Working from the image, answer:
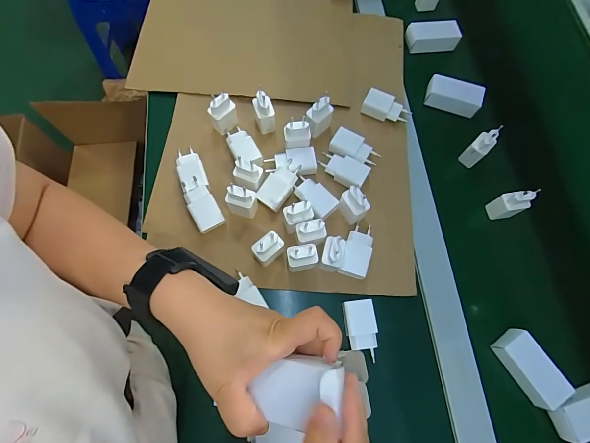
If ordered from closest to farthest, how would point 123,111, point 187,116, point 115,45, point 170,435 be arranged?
1. point 170,435
2. point 187,116
3. point 123,111
4. point 115,45

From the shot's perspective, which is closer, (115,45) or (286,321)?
(286,321)

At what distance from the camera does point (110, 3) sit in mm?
1031

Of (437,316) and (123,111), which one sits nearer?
(437,316)

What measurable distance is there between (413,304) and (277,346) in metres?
0.299

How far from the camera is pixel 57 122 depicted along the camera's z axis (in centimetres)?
89.4

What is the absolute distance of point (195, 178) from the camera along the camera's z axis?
477 millimetres

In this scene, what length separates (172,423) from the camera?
1.082ft

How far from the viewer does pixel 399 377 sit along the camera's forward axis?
0.442m

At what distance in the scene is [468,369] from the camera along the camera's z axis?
16.93 inches

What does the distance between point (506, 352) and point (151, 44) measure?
1.322 metres

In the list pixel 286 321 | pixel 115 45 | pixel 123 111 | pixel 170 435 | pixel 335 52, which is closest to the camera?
pixel 286 321

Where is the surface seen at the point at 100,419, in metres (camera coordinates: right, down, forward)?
(-0.126, 0.129, 0.210)

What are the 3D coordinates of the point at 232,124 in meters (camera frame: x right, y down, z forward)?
(-0.102, -0.158, 0.530)

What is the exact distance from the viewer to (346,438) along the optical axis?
0.654 feet

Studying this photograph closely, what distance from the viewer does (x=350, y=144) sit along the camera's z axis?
0.507 m

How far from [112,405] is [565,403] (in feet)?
1.696

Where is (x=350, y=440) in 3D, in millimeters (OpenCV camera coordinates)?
(34, 134, 199)

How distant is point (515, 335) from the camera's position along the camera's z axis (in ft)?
1.437

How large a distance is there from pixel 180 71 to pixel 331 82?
0.652m

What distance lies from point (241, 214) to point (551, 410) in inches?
19.14

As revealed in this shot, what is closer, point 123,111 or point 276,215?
point 276,215

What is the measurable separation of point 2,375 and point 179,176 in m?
0.358
